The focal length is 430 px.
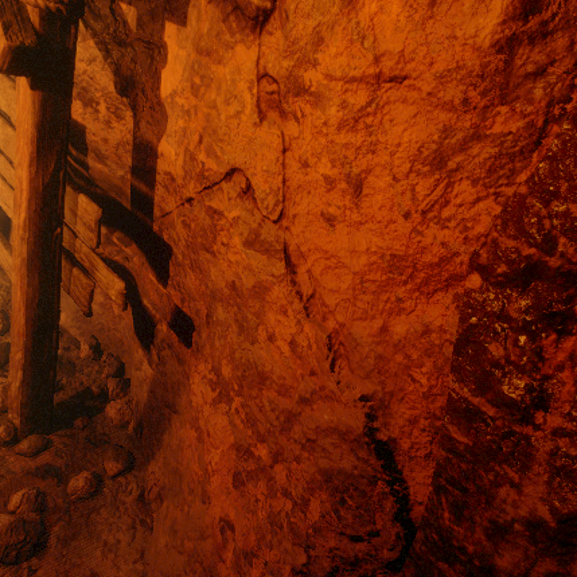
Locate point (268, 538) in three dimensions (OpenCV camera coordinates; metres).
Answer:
(-0.10, 1.18, 2.08)

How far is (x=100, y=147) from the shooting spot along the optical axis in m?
2.99

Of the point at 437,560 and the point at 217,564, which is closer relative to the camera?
the point at 437,560

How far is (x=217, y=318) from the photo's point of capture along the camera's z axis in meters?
2.57

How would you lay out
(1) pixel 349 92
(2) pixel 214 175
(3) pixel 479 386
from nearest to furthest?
(3) pixel 479 386 → (1) pixel 349 92 → (2) pixel 214 175

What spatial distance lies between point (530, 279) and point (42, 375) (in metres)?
3.03

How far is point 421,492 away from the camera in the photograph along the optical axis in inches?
61.7

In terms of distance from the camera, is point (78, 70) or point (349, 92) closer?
point (349, 92)

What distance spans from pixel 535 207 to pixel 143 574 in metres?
2.92

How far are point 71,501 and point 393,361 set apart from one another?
8.66ft

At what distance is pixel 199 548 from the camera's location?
2.34 metres

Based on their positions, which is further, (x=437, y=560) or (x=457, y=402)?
(x=437, y=560)

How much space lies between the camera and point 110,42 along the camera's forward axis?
255 centimetres

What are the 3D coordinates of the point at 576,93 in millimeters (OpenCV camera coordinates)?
(716, -490, 1100)

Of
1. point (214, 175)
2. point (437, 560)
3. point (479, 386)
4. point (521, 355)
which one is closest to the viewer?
point (521, 355)

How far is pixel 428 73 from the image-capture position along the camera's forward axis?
1.28 meters

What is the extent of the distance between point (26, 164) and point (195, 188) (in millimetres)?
888

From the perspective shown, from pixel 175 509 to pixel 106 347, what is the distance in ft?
6.82

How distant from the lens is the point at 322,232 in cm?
177

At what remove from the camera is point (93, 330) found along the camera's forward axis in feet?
13.9

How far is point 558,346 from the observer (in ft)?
3.79

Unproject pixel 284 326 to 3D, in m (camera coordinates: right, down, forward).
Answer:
(-0.02, 0.17, 2.02)

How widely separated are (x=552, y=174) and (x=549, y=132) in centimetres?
11
